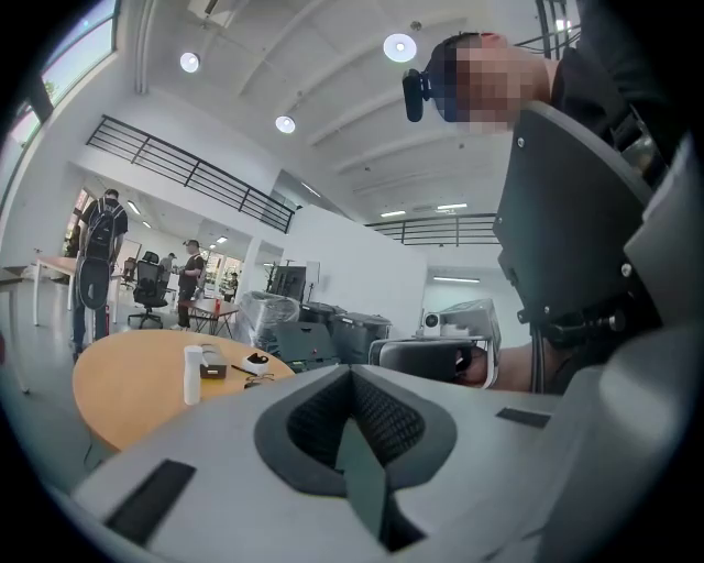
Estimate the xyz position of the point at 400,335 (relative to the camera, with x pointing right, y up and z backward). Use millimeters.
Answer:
(954, -1133, -2996)

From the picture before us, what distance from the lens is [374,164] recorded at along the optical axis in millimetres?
6974

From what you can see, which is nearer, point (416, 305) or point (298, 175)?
point (416, 305)

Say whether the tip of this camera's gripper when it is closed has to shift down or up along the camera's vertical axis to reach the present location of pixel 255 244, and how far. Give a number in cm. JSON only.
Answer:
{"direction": "up", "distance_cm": 124.2}

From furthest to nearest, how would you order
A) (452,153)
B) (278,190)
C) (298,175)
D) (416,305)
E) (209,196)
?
(278,190) → (298,175) → (452,153) → (209,196) → (416,305)

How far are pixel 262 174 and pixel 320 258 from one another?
4559mm

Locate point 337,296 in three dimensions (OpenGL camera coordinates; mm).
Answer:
(-352, -492, -4138)

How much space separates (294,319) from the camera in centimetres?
234.5

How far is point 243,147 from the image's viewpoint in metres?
4.689

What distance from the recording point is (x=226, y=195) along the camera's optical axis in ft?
15.300

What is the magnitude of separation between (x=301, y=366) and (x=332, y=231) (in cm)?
410.9

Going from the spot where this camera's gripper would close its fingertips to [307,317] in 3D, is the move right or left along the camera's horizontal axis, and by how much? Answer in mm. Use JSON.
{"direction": "left", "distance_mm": 814}

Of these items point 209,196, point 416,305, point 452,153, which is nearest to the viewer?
point 416,305

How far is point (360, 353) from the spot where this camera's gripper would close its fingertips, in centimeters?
230.6

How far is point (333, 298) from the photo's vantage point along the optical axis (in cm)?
417.9

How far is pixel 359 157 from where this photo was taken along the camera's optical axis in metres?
6.664

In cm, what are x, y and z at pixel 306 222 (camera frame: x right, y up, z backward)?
(-164.8, 200.6, -583.0)

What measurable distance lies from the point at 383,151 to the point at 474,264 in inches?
225.52

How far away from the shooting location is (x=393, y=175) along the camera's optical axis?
7342 millimetres

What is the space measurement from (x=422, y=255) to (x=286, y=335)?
2872 mm

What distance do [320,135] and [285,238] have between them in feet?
15.402

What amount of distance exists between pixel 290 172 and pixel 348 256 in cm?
544.8

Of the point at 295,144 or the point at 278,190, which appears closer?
the point at 295,144

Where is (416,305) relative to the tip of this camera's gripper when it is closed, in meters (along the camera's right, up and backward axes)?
(1.239, -0.488, -2.907)

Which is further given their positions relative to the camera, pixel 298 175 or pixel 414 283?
pixel 298 175

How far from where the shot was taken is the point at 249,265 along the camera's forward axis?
5476mm

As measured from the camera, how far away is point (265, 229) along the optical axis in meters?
5.741
